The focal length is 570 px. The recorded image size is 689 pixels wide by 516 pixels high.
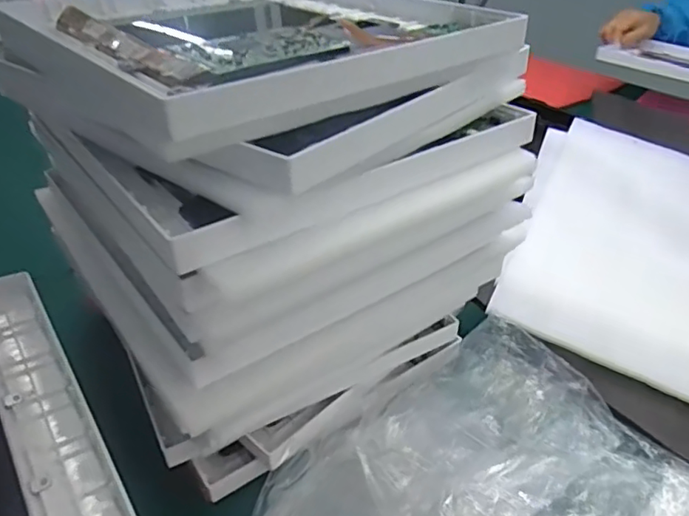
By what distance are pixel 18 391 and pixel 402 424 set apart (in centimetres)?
26.6

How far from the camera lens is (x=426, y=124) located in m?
0.33

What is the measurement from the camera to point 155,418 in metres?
0.41

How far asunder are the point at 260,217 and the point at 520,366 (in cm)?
29.6

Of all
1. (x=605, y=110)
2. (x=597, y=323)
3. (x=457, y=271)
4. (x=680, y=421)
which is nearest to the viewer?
(x=457, y=271)

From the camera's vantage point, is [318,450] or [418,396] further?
[418,396]

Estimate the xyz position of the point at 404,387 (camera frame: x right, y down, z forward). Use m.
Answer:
(0.050, 0.107, 0.477)

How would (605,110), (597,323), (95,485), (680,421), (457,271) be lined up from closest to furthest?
(95,485) → (457,271) → (680,421) → (597,323) → (605,110)

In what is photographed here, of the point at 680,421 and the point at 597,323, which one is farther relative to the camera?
the point at 597,323

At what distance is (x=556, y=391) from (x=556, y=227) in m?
0.21

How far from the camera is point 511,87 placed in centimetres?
39.1

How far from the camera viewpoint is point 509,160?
362 millimetres

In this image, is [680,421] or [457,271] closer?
[457,271]

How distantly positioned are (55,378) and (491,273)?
1.038 feet

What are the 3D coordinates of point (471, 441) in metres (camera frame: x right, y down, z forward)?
(0.098, 0.141, 0.442)

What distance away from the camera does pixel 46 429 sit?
1.192ft

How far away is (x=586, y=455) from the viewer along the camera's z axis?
414 mm

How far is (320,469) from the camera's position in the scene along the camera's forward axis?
0.42 meters

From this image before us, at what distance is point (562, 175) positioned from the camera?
0.66 metres

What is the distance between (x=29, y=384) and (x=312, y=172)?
0.854 ft

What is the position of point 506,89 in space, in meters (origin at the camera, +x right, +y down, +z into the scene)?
(0.112, -0.116, 0.386)

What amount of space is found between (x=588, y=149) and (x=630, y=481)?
439mm

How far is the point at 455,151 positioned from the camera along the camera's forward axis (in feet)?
1.09
